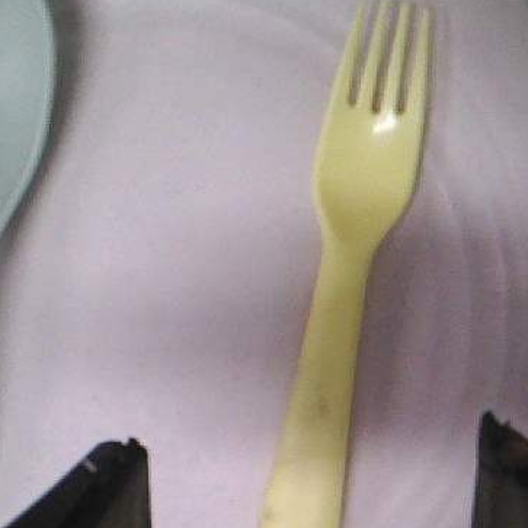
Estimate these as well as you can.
<question>how much left or right till im lined up with the fork
Report lengths in mm.</question>
<answer>14 to the right</answer>
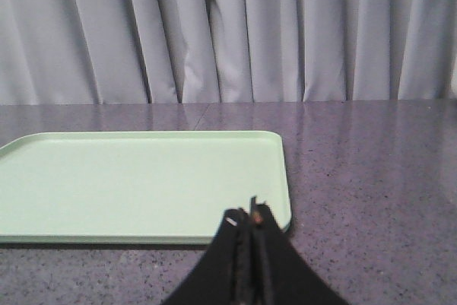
<question>how much left or right till im lined up with the tray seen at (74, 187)
Report lengths in mm.</question>
<answer>184 to the left</answer>
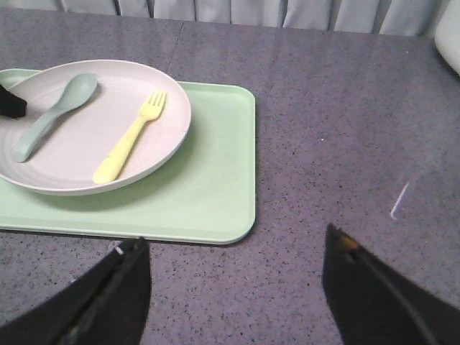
<question>how much left or right till im lined up with the fork
Report lengths in mm.</question>
<answer>135 to the left</answer>
